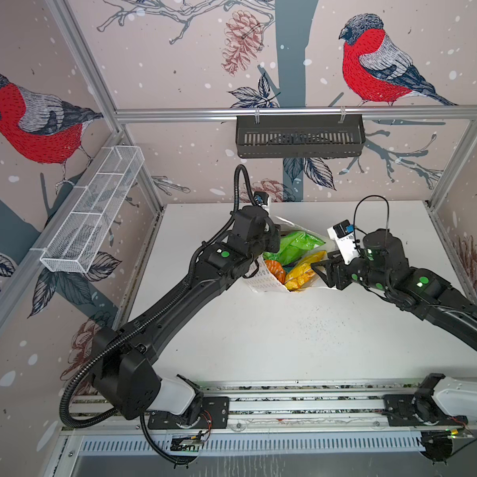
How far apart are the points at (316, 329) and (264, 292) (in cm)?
20.5
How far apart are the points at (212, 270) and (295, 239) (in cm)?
36.7
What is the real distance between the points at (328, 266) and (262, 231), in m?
0.168
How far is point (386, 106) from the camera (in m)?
0.954
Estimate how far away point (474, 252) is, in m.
1.010
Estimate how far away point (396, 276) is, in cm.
54.5
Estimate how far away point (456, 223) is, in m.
1.111
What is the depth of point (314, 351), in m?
0.853
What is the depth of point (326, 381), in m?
0.813
